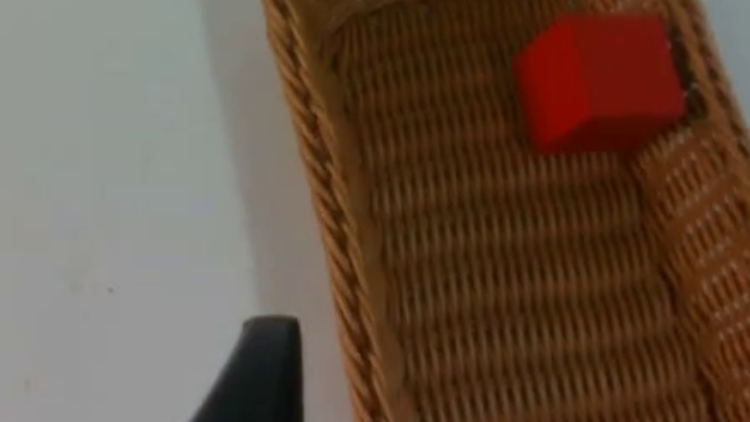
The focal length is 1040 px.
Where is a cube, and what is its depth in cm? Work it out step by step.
Position in the image: (598, 86)
Edges: (518, 85), (679, 81)
Size in pixels = sqrt((679 - 518)**2 + (85 - 81)**2) = 161 px
True size ~ 7.2 cm
Depth = focal length * true size / size in pixels = 1040 * 7.2 / 161 = 46.5 cm
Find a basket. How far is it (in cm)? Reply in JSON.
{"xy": [591, 316], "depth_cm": 46.6}
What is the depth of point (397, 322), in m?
0.454
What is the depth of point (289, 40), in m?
0.453
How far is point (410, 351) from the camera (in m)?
0.449
